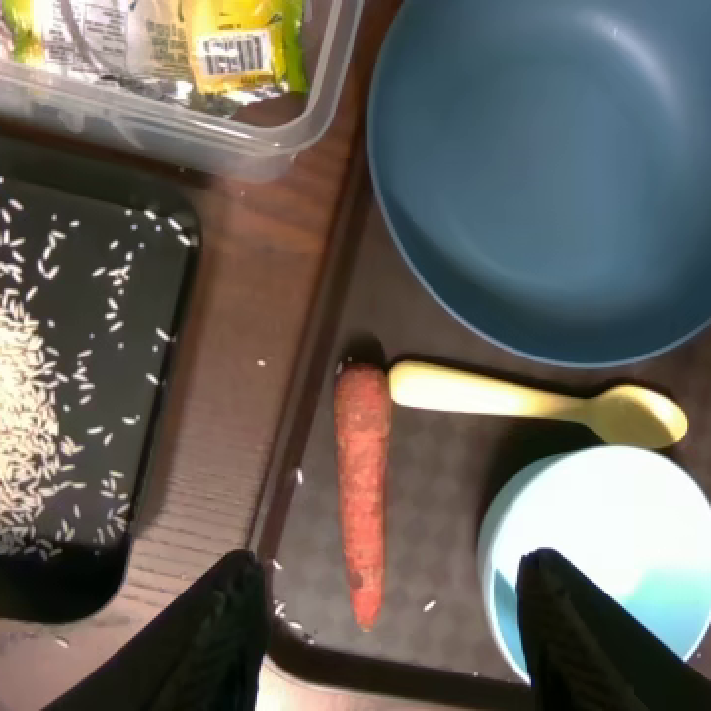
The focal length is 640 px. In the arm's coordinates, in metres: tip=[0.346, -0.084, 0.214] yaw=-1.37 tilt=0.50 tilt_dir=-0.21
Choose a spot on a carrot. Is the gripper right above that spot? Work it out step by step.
Carrot: pixel (362, 397)
Spot straight below the gripper: (286, 424)
Gap right in the picture ~ 0.032 m
Gap up in the picture ~ 0.015 m
Picture right, in the arm's axes = (cos(yaw), sin(yaw)) = (cos(-1.37), sin(-1.37)) = (0.199, -0.980)
Picture up, in the arm's axes = (-sin(yaw), cos(yaw)) = (0.980, 0.199)
Move = gap right * picture right + gap up * picture up = 0.032 * (0.199, -0.980) + 0.015 * (0.980, 0.199) = (0.021, -0.028) m
New position = tip + move = (0.346, -0.084) + (0.021, -0.028) = (0.367, -0.112) m
Distance to move = sqrt(0.021**2 + (-0.028)**2) = 0.035 m
Lined up (within 0.02 m)? 0.035 >= 0.02, so no
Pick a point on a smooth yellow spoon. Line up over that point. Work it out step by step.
Smooth yellow spoon: pixel (632, 415)
Spot straight below the gripper: (286, 424)
Gap right in the picture ~ 0.177 m
Gap up in the picture ~ 0.004 m
Picture right, in the arm's axes = (cos(yaw), sin(yaw)) = (cos(-1.37), sin(-1.37)) = (0.199, -0.980)
Picture up, in the arm's axes = (-sin(yaw), cos(yaw)) = (0.980, 0.199)
Move = gap right * picture right + gap up * picture up = 0.177 * (0.199, -0.980) + 0.004 * (0.980, 0.199) = (0.039, -0.173) m
New position = tip + move = (0.346, -0.084) + (0.039, -0.173) = (0.385, -0.257) m
Distance to move = sqrt(0.039**2 + (-0.173)**2) = 0.177 m
Lined up before the move (within 0.02 m)? 0.177 >= 0.02, so no
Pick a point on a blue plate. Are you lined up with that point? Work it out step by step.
Blue plate: pixel (575, 135)
Spot straight below the gripper: (286, 424)
Gap right in the picture ~ 0.148 m
Gap up in the picture ~ 0.150 m
Picture right, in the arm's axes = (cos(yaw), sin(yaw)) = (cos(-1.37), sin(-1.37)) = (0.199, -0.980)
Picture up, in the arm's axes = (-sin(yaw), cos(yaw)) = (0.980, 0.199)
Move = gap right * picture right + gap up * picture up = 0.148 * (0.199, -0.980) + 0.150 * (0.980, 0.199) = (0.176, -0.115) m
New position = tip + move = (0.346, -0.084) + (0.176, -0.115) = (0.522, -0.199) m
Distance to move = sqrt(0.176**2 + (-0.115)**2) = 0.210 m
Lined up (within 0.02 m)? 0.210 >= 0.02, so no
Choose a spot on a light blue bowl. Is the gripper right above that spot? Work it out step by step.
Light blue bowl: pixel (607, 504)
Spot straight below the gripper: (286, 424)
Gap right in the picture ~ 0.155 m
Gap up in the picture ~ -0.039 m
Picture right, in the arm's axes = (cos(yaw), sin(yaw)) = (cos(-1.37), sin(-1.37)) = (0.199, -0.980)
Picture up, in the arm's axes = (-sin(yaw), cos(yaw)) = (0.980, 0.199)
Move = gap right * picture right + gap up * picture up = 0.155 * (0.199, -0.980) + (-0.039) * (0.980, 0.199) = (-0.007, -0.160) m
New position = tip + move = (0.346, -0.084) + (-0.007, -0.160) = (0.339, -0.244) m
Distance to move = sqrt((-0.007)**2 + (-0.160)**2) = 0.160 m
Lined up (within 0.02 m)? 0.160 >= 0.02, so no
